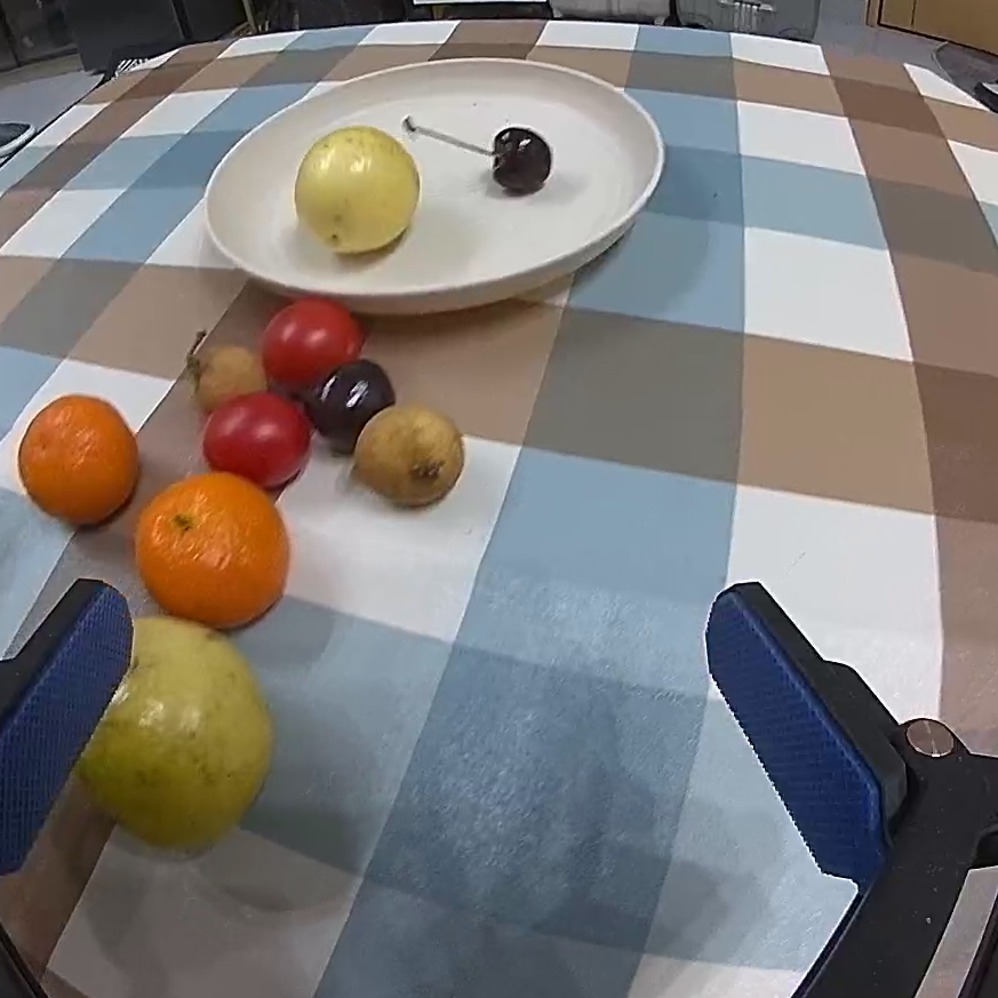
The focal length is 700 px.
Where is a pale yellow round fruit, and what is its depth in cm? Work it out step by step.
Pixel: (358, 180)
Opposite edges: (294, 189), (418, 189)
Size in the image = 418 − 294 = 124 px
True size ≈ 4.7 cm
Distance = focal length × true size / size in the image = 700 × 4.7 / 124 = 26.5 cm
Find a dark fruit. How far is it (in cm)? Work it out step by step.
Pixel: (358, 391)
Opposite edges: (320, 434), (379, 365)
Size in the image = √((379 − 320)² + (434 − 365)²) = 91 px
True size ≈ 2.7 cm
Distance = focal length × true size / size in the image = 700 × 2.7 / 91 = 20.8 cm
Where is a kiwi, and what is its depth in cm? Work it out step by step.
Pixel: (408, 453)
Opposite edges: (363, 431), (458, 478)
Size in the image = √((458 − 363)² + (478 − 431)²) = 106 px
True size ≈ 2.9 cm
Distance = focal length × true size / size in the image = 700 × 2.9 / 106 = 19.2 cm
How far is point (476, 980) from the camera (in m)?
0.114
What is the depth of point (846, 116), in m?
0.322
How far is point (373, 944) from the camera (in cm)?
12.2
